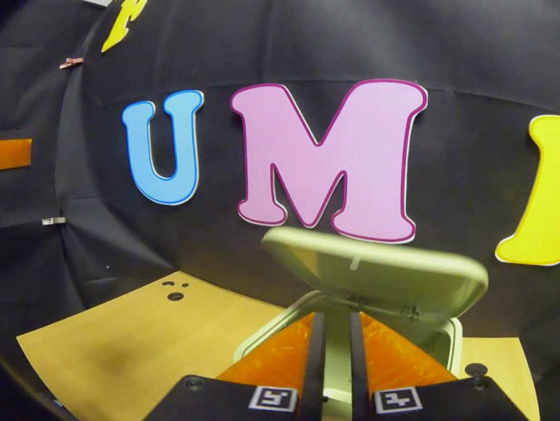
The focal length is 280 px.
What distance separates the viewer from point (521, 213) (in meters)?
0.30

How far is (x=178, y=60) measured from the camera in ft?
1.64

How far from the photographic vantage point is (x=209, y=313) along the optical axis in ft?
2.29

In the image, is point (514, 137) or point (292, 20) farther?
point (292, 20)

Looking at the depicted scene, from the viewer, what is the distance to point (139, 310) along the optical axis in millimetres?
696

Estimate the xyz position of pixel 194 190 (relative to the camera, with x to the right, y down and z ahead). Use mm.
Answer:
(-197, -50, 594)

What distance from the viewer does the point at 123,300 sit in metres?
0.73

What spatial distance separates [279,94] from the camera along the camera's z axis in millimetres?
426

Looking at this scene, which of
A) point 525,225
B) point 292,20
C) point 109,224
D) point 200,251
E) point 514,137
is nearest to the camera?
point 514,137

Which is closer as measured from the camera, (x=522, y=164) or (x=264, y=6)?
(x=522, y=164)

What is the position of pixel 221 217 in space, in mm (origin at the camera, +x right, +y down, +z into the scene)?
(-131, 17, 600)

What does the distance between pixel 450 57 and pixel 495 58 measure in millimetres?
72

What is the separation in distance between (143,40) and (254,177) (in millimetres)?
585

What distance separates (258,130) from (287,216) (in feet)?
0.61

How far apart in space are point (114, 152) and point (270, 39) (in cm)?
60.3

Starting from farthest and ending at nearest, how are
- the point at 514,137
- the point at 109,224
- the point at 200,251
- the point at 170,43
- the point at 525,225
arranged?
the point at 109,224 → the point at 200,251 → the point at 170,43 → the point at 525,225 → the point at 514,137

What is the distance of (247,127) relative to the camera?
1.563 feet

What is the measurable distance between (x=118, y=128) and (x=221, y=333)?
0.69 m

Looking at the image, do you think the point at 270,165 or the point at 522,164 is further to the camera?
the point at 270,165

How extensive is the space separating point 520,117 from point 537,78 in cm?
8.3

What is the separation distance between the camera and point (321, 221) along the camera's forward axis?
47.7cm

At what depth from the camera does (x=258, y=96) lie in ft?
1.46

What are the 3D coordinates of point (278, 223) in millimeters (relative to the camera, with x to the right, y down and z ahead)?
(-4, 28, 525)
